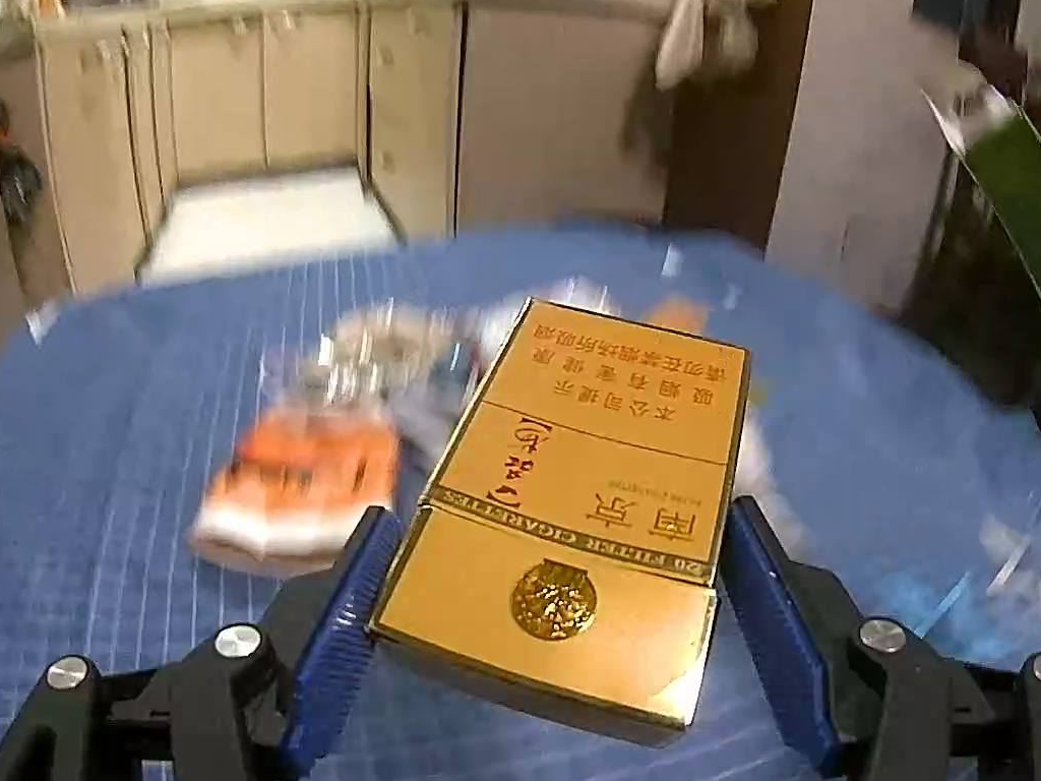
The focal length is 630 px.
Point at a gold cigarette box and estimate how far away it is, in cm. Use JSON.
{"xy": [553, 572], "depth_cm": 10.2}
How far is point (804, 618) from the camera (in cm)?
8.3
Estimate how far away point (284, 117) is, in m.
2.25
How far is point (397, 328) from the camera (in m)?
0.36
